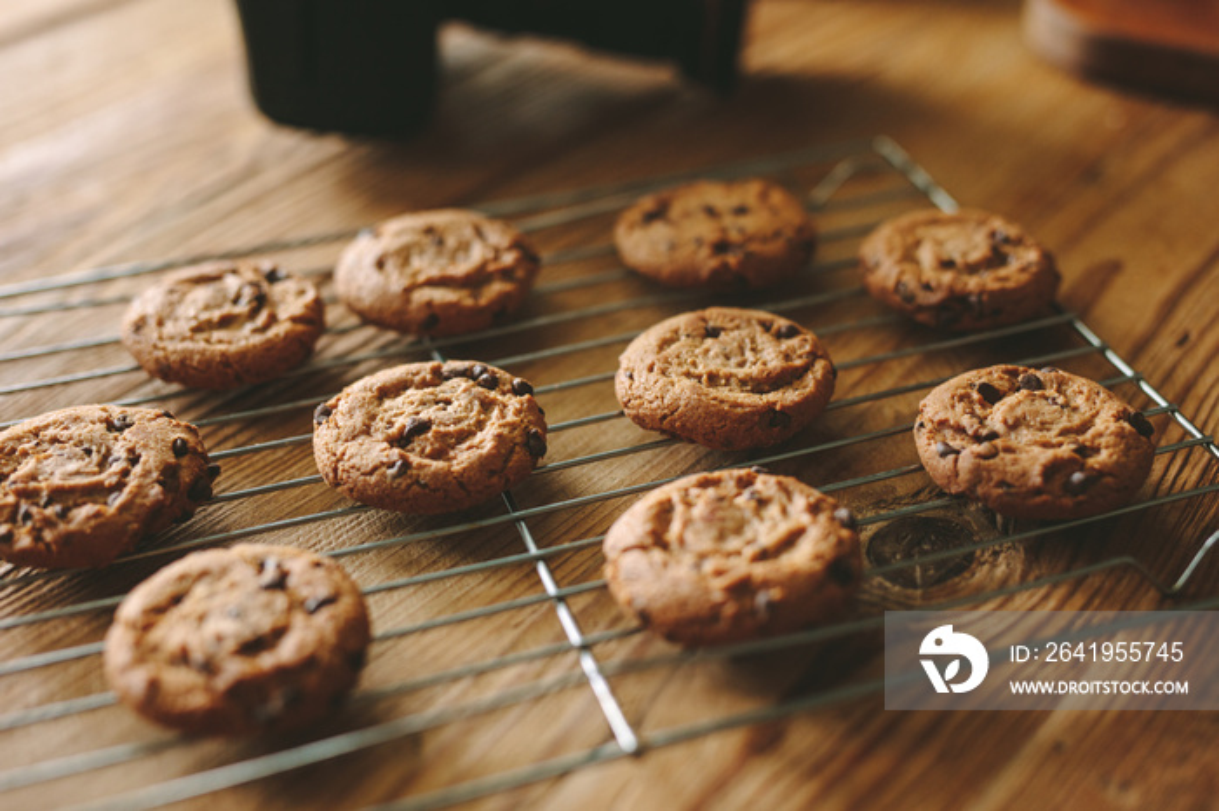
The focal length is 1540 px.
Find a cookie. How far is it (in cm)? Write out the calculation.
Location: (237, 639)
Opposite edges: (105, 660), (366, 622)
Apparent span = √((366 - 105)² + (660 - 622)²) = 264 px
Physical span ≈ 6.0 cm
Distance = focal length · physical span / apparent span = 1540 · 6.0 / 264 = 35.0 cm
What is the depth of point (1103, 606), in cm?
38.3
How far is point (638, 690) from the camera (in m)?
0.36
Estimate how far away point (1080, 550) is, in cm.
39.7
